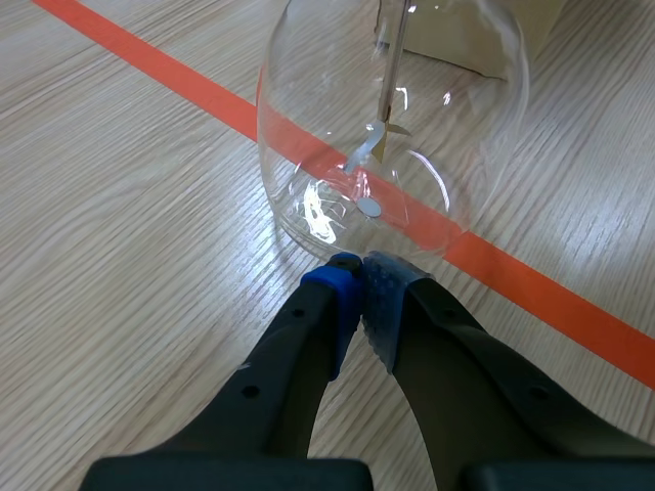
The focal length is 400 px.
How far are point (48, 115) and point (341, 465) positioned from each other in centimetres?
25.2

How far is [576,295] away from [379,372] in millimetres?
90

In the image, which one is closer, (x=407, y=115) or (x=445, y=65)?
(x=407, y=115)

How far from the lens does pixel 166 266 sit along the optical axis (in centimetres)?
17.1

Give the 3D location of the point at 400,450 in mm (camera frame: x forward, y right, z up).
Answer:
(137, 24, -67)

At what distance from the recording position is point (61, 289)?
165 millimetres

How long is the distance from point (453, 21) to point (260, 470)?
0.824 ft

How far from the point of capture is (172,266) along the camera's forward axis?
0.171 m

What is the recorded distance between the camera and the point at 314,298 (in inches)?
3.90

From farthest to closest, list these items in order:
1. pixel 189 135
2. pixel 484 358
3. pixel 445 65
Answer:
pixel 445 65 > pixel 189 135 > pixel 484 358

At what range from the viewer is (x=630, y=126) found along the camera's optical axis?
21.8cm

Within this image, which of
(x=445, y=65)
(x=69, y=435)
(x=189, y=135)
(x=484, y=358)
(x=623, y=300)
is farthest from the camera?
(x=445, y=65)

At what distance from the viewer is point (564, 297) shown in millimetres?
166

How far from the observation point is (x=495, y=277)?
17.0cm

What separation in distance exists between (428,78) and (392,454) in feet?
0.663

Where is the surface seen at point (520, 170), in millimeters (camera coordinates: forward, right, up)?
(201, 95, 42)

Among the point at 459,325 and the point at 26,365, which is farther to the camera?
the point at 26,365

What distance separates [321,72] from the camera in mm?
237

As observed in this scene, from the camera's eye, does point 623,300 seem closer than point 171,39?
Yes

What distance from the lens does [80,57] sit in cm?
24.1

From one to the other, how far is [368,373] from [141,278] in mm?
101

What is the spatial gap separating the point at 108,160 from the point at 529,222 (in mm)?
206

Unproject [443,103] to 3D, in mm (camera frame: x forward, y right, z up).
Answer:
(224, 63, 84)
